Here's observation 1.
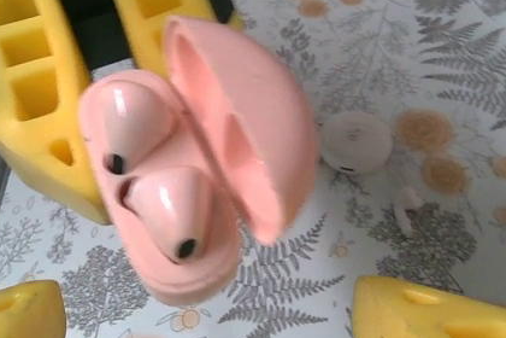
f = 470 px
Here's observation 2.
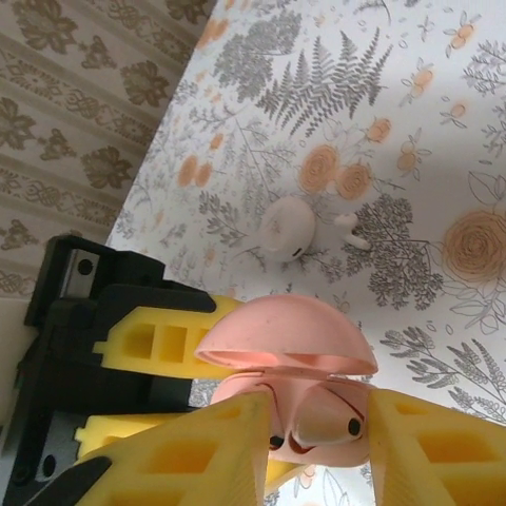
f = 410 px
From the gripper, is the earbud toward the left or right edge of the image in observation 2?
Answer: right
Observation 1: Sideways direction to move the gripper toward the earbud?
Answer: left
